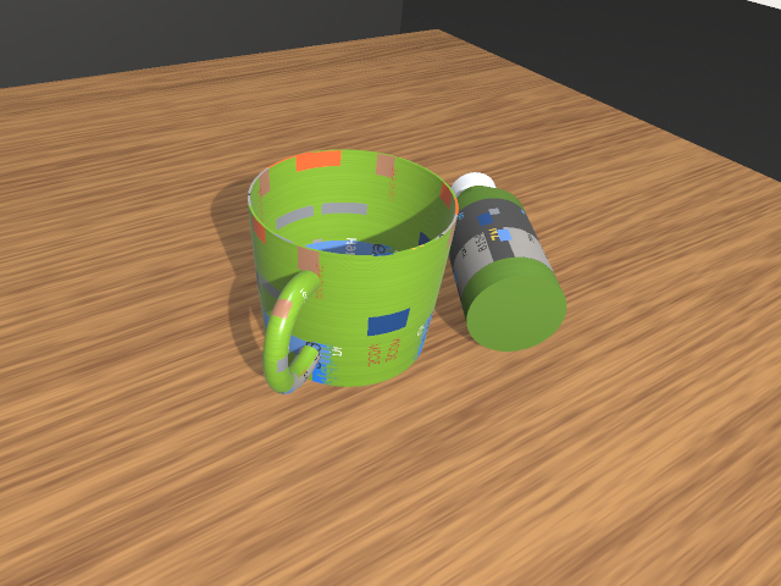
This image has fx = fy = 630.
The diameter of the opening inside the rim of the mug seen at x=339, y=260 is 92 mm.
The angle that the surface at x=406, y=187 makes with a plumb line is 3°.
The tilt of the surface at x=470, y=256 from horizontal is 56°.
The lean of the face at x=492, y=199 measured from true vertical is 85°.
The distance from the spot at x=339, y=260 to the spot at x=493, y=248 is 101 mm.
